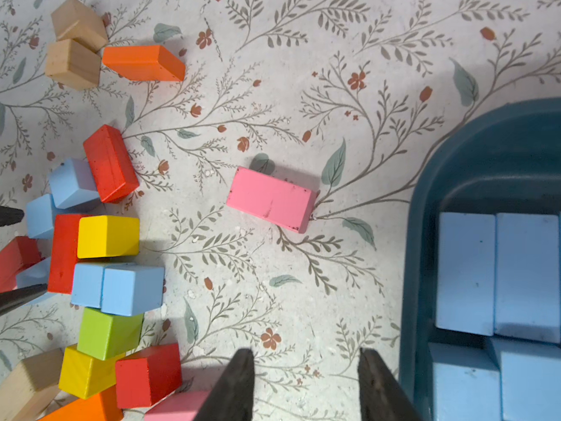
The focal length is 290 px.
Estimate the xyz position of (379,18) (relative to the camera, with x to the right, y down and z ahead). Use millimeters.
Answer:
(72, -129, 197)

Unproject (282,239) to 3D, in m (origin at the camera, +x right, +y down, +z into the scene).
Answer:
(0.002, 0.019, 0.210)

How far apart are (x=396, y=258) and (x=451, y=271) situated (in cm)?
3.5

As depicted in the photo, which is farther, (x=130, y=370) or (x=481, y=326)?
(x=130, y=370)

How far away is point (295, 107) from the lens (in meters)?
0.215

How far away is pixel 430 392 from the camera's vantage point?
0.141 metres

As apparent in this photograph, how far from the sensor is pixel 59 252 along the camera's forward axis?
25.0cm

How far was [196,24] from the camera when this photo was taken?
10.20 inches

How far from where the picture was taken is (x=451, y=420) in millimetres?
132

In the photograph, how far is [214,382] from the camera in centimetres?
22.0

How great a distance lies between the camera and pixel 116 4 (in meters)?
0.300

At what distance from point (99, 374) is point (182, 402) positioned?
0.241 feet

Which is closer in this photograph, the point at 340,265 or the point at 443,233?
the point at 443,233

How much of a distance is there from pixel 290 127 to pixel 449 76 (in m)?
0.112

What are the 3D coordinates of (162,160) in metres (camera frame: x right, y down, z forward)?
(-0.101, -0.041, 0.258)

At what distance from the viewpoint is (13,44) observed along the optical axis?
357mm

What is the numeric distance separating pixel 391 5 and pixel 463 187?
0.431ft

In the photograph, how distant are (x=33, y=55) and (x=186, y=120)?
0.758 ft

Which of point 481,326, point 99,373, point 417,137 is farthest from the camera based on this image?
point 99,373

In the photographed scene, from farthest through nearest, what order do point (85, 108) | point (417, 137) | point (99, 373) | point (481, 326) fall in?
point (85, 108)
point (99, 373)
point (417, 137)
point (481, 326)

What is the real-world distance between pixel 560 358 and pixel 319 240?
5.31 inches

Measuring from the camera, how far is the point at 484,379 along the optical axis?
5.08 inches

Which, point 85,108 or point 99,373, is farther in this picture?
point 85,108
